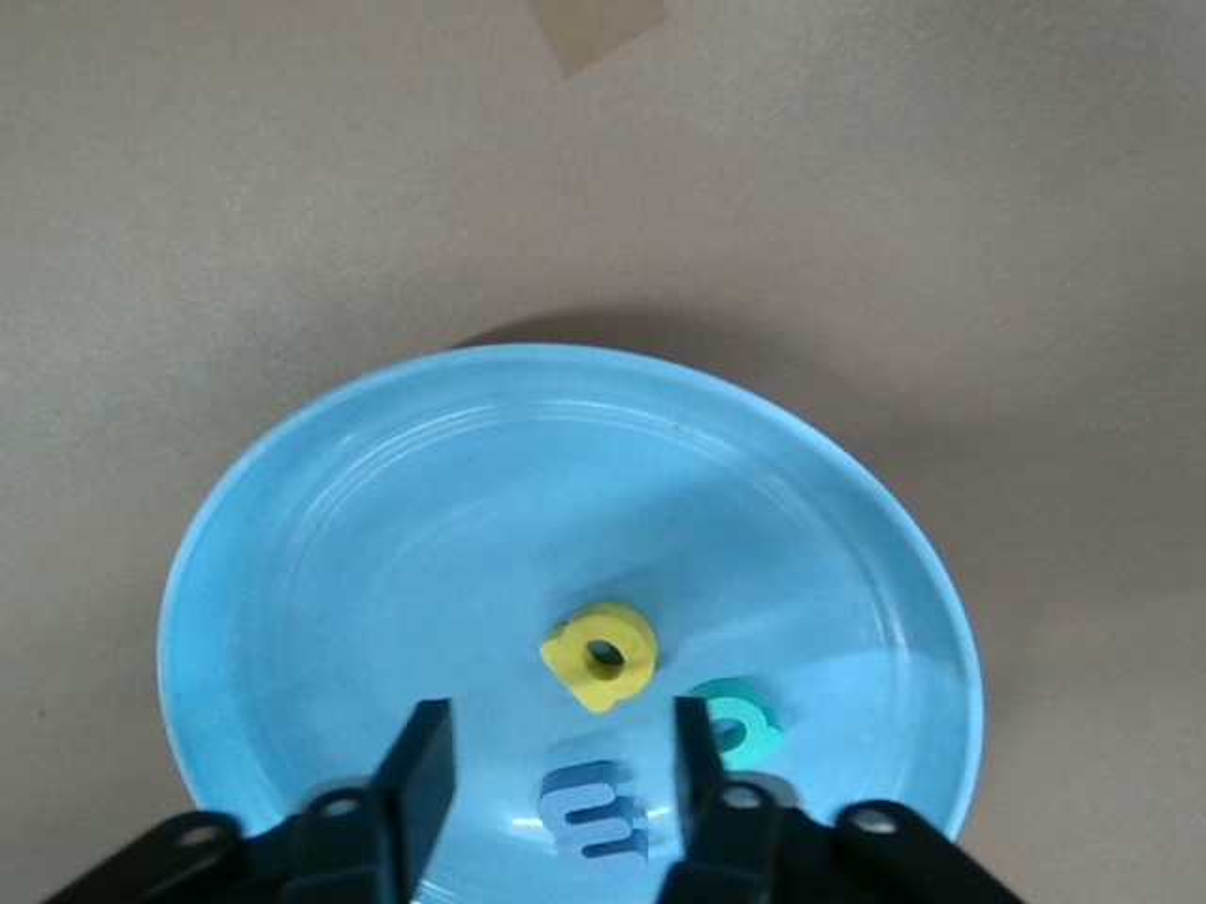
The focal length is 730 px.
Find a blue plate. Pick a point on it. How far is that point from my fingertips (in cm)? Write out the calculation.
Where the fingertips would meet: pixel (563, 736), depth ≈ 16.4 cm
Blue plate: pixel (379, 547), depth ≈ 18.1 cm
Forward = object depth − fingertip depth = 18.1 − 16.4 = 1.7 cm
Right of the fingertips ≈ -4.6 cm
Down from the fingertips ≈ -4.1 cm
Distance = √(forward² + right² + down²) = √(1.7² + (-4.6)² + (-4.1)²) = 6.4 cm
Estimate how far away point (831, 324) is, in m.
0.159
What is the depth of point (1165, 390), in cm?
15.8
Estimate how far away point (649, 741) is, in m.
0.196
